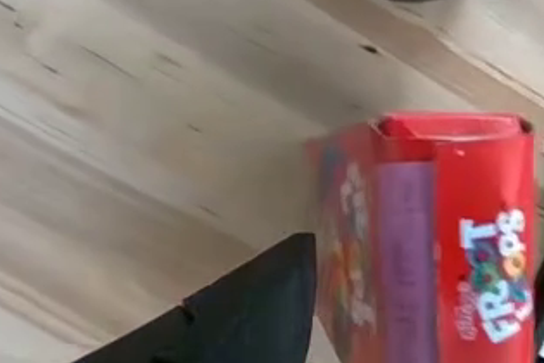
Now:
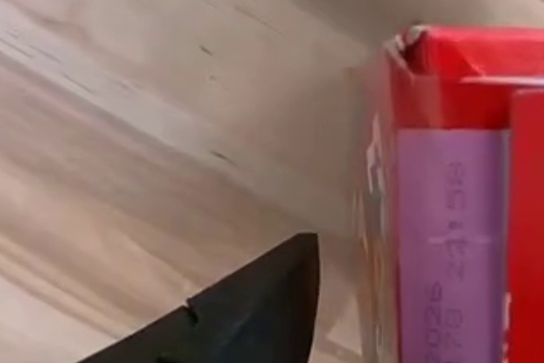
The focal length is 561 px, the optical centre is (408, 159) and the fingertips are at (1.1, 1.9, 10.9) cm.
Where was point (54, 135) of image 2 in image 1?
[71, 197]
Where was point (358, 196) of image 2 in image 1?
[327, 223]
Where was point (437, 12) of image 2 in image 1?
[368, 96]
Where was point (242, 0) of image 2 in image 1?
[222, 91]
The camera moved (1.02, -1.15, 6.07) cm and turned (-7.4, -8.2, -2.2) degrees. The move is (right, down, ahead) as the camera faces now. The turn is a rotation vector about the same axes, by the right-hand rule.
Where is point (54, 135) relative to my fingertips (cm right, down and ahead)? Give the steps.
In image 1: (71, 197)
Lens distortion: small
Corrected for the turn = (71, 197) rotated by (7.4, 8.2, 2.2) degrees = (172, 114)
Shift in x = 172 - 54 = 118 px
Pixels from centre = 172 - 408 = -236 px
Depth = (focal length × move right - pixels from centre × move ahead) / shift = (561 × 1.02 - (-236) × 6.07) / 118 = (572.22 - (-1432.52)) / 118 = 2004.74 / 118 = 17.0 cm
Right of the camera = (x - centre x) × depth / focal length = (54 - 408) × 17.0 / 561 = -10.7 cm
Down from the camera = (y - centre y) × depth / focal length = (135 - 159) × 17.0 / 561 = -0.7 cm
Offset = (right, down, depth) - fingertips = (-10.7, -0.7, 17.0) - (1.1, 1.9, 10.9) = (-11.8, -2.6, 6.1) cm
Between the fingers? no
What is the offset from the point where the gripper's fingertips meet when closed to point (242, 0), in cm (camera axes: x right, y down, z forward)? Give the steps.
In image 1: (222, 91)
Lens distortion: small
Corrected for the turn = (222, 91) rotated by (7.4, 8.2, 2.2) degrees = (308, 14)
Shift in x = 308 - 242 = 66 px
Pixels from centre = 308 - 408 = -100 px
Depth = (focal length × move right - pixels from centre × move ahead) / shift = (561 × 1.02 - (-100) × 6.07) / 66 = (572.22 - (-607)) / 66 = 1179.22 / 66 = 17.9 cm
Right of the camera = (x - centre x) × depth / focal length = (242 - 408) × 17.9 / 561 = -5.3 cm
Down from the camera = (y - centre y) × depth / focal length = (0 - 159) × 17.9 / 561 = -5.1 cm
Offset = (right, down, depth) - fingertips = (-5.3, -5.1, 17.9) - (1.1, 1.9, 10.9) = (-6.4, -7.0, 7.0) cm
Between the fingers? no
